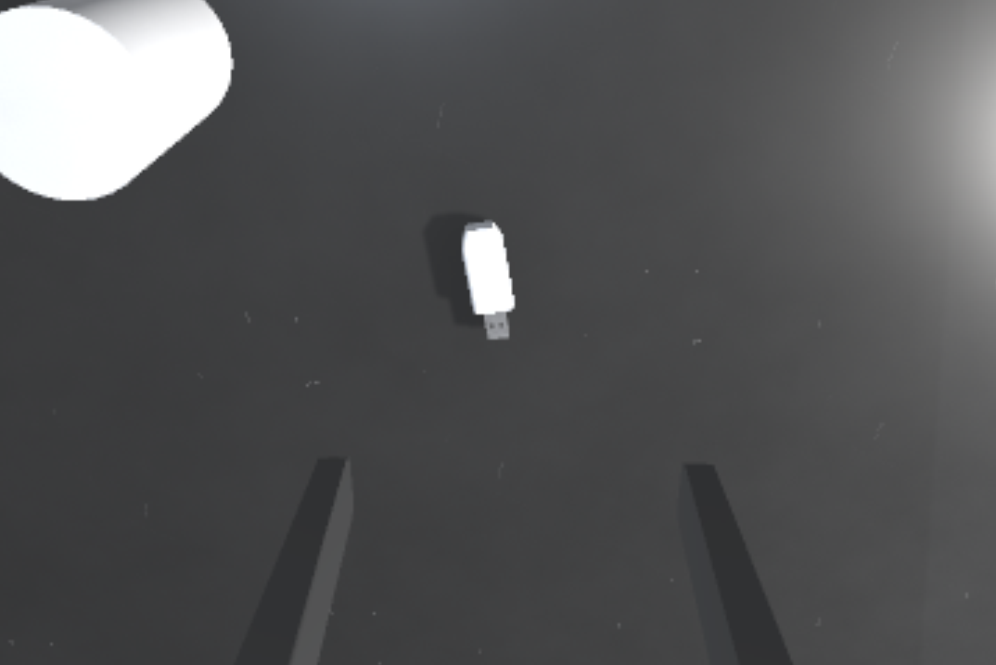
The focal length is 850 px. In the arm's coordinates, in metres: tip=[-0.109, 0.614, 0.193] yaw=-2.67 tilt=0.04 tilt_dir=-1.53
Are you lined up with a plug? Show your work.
Plug: pixel (488, 276)
Where the gripper would land: (508, 140)
Error right in the image ≈ -0.008 m
Error up in the image ≈ -0.049 m
Image right, in the arm's axes = (cos(yaw), sin(yaw)) = (cos(-2.67), sin(-2.67)) = (-0.891, -0.454)
Image up, in the arm's axes = (-sin(yaw), cos(yaw)) = (0.454, -0.891)
Move = error right · image right + error up · image up = -0.008 · (-0.891, -0.454) + (-0.049) · (0.454, -0.891) = (-0.015, 0.047) m
Target = tip + move = (-0.109, 0.614) + (-0.015, 0.047) = (-0.124, 0.661) m
Distance to move = √((-0.015)² + 0.047²) = 0.049 m
Lined up (within 0.02 m)? 0.049 ≥ 0.02, so no
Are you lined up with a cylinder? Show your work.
Cylinder: pixel (90, 84)
Where the gripper would land: (508, 140)
Error right in the image ≈ -0.111 m
Error up in the image ≈ 0.036 m
Image right, in the arm's axes = (cos(yaw), sin(yaw)) = (cos(-2.67), sin(-2.67)) = (-0.891, -0.454)
Image up, in the arm's axes = (-sin(yaw), cos(yaw)) = (0.454, -0.891)
Move = error right · image right + error up · image up = -0.111 · (-0.891, -0.454) + 0.036 · (0.454, -0.891) = (0.115, 0.018) m
Target = tip + move = (-0.109, 0.614) + (0.115, 0.018) = (0.006, 0.632) m
Distance to move = √(0.115² + 0.018²) = 0.116 m
Lined up (within 0.02 m)? 0.116 ≥ 0.02, so no
